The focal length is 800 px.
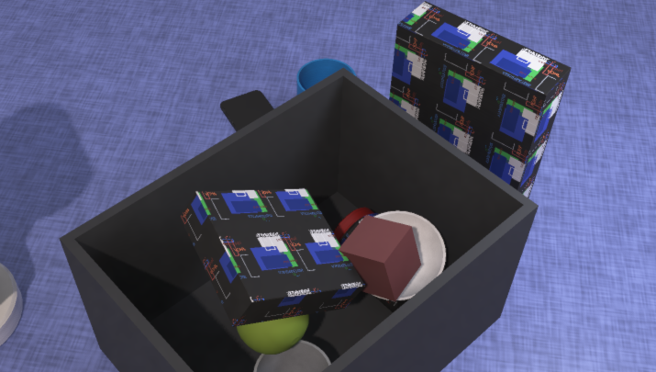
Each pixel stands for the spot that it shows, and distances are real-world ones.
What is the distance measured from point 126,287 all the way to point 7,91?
0.525m

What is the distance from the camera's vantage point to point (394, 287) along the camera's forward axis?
0.870m

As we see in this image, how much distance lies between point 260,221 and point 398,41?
310mm

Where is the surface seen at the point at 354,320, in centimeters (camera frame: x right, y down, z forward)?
(3.3, 16.8, 100.9)

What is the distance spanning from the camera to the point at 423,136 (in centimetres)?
92.7

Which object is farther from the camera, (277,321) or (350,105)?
(350,105)

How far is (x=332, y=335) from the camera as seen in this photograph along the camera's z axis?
0.993m

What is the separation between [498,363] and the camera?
0.977 m

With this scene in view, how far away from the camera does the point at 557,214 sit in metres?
1.135

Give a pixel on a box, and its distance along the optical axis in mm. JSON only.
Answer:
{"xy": [269, 253], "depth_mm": 814}

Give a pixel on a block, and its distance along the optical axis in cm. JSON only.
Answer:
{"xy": [383, 255], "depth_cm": 85.2}

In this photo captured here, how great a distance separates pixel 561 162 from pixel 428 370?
0.437 m

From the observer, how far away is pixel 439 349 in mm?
910

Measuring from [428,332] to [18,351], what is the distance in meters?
0.501

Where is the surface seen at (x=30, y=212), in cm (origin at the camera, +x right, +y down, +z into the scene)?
(-41.5, 3.7, 111.4)

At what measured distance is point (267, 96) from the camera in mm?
1282

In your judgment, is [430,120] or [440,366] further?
[430,120]

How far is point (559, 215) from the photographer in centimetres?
113.4
